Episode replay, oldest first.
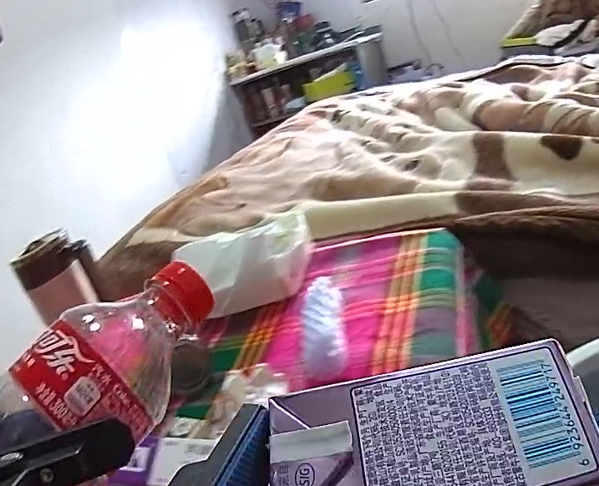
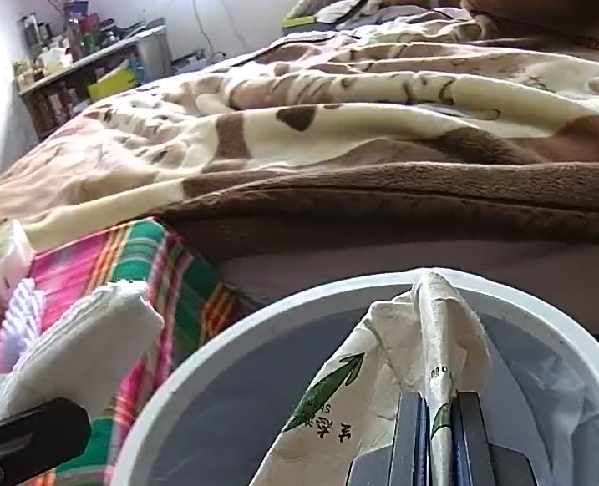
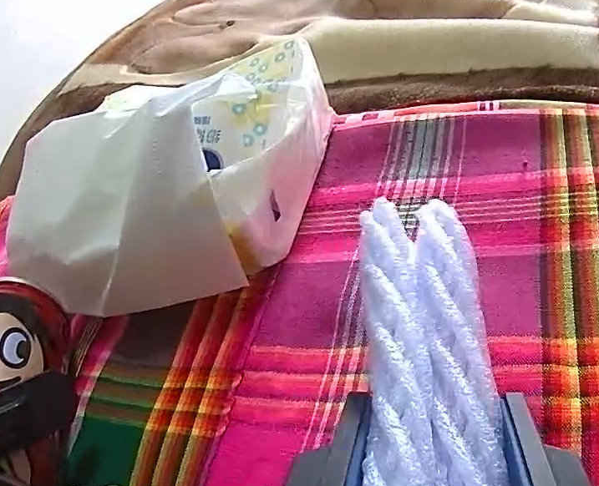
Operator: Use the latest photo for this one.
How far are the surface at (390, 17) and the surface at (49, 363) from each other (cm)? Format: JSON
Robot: {"estimate_cm": 47.4}
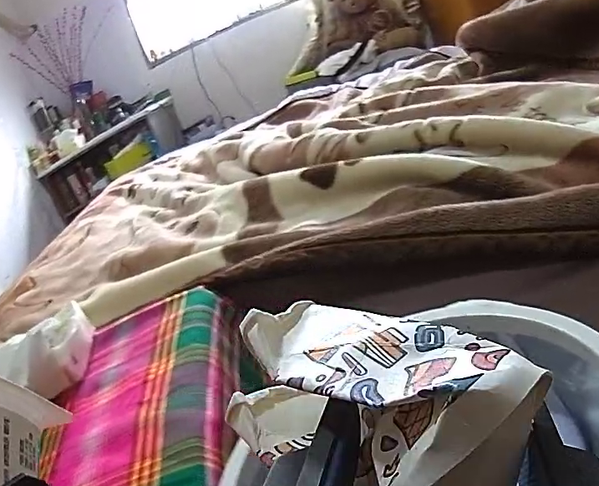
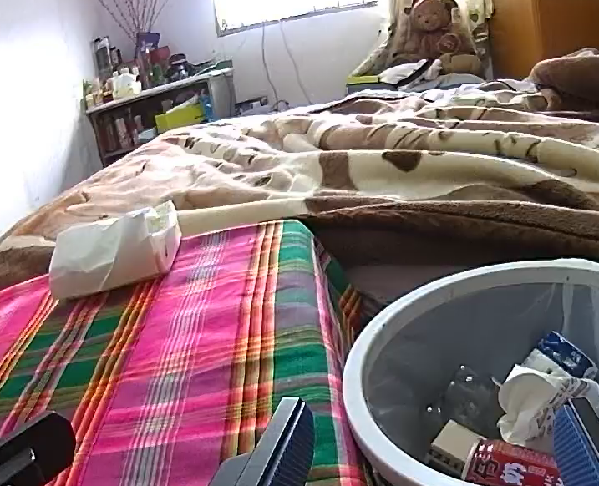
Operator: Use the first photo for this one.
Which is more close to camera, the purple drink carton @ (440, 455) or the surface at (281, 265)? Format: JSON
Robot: {"estimate": "purple drink carton @ (440, 455)"}
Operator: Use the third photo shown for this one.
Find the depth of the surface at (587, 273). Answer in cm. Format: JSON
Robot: {"estimate_cm": 14.0}
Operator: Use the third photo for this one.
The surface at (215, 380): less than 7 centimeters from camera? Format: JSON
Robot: {"estimate": false}
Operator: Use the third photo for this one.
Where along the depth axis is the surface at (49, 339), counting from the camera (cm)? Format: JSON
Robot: {"estimate_cm": 17.9}
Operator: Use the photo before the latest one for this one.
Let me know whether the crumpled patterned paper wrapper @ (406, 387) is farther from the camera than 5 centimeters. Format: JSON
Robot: {"estimate": true}
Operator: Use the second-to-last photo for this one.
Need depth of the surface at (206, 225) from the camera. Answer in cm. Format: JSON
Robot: {"estimate_cm": 91.6}
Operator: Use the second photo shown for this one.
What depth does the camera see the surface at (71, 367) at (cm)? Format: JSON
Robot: {"estimate_cm": 13.8}
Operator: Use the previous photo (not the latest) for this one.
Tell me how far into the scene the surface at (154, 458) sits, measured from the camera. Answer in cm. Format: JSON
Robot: {"estimate_cm": 32.8}
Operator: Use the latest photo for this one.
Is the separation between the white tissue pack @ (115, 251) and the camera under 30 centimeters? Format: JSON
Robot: {"estimate": false}
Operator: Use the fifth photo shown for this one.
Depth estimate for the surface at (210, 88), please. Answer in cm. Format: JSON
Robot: {"estimate_cm": 239.8}
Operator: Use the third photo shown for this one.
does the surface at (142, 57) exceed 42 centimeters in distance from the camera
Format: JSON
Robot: {"estimate": true}
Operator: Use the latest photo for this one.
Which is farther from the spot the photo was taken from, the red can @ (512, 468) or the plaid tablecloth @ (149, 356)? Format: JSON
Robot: {"estimate": "plaid tablecloth"}
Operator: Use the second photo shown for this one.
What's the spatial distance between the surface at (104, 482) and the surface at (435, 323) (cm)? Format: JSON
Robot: {"estimate_cm": 19.7}
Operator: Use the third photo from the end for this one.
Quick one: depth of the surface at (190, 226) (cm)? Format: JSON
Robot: {"estimate_cm": 17.1}
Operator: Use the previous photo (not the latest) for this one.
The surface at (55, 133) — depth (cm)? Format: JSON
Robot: {"estimate_cm": 249.2}
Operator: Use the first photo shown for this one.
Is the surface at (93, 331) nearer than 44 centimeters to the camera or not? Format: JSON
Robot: {"estimate": true}
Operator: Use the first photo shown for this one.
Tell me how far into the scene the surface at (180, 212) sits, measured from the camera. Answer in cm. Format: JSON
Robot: {"estimate_cm": 97.7}
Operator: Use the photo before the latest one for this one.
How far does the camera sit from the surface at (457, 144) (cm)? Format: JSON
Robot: {"estimate_cm": 71.3}
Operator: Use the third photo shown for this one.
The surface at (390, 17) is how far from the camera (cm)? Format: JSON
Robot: {"estimate_cm": 50.7}
